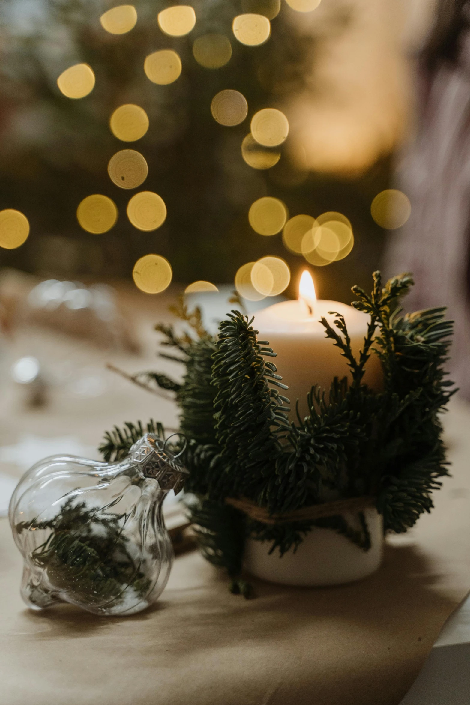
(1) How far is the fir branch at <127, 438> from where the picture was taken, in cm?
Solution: Its depth is about 50.9 cm.
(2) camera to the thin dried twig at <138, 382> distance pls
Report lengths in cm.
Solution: About 54.7 cm.
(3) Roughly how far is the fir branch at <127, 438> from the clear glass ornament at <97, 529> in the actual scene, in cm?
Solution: Around 6.6 cm.
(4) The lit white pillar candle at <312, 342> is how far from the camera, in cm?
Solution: The camera is 48.1 cm from the lit white pillar candle at <312, 342>.
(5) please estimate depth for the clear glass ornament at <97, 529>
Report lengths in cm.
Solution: I'd say 45.7 cm.
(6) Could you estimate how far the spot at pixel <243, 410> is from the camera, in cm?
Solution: Maybe 44.7 cm.
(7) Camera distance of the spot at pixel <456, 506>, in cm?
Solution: 59.5 cm from the camera.
